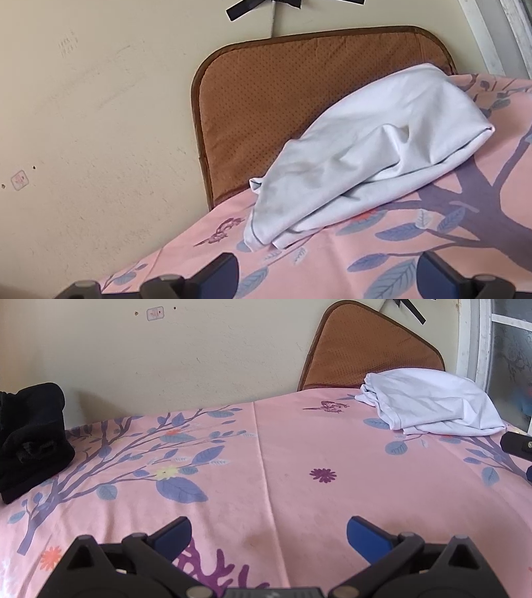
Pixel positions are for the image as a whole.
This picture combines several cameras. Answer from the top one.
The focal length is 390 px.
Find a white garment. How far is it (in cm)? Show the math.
Location: (366, 157)
Opposite edges: (252, 207), (471, 97)
Span in pixels = √((471 - 252)² + (207 - 97)²) = 245 px
True span ≈ 22.5 cm
Distance from the camera = focal length × true span / span in pixels = 390 × 22.5 / 245 = 35.8 cm
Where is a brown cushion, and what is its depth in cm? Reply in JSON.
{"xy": [273, 84], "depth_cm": 53.6}
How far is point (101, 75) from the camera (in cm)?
50.0
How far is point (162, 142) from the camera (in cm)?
53.9
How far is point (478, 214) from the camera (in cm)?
23.8
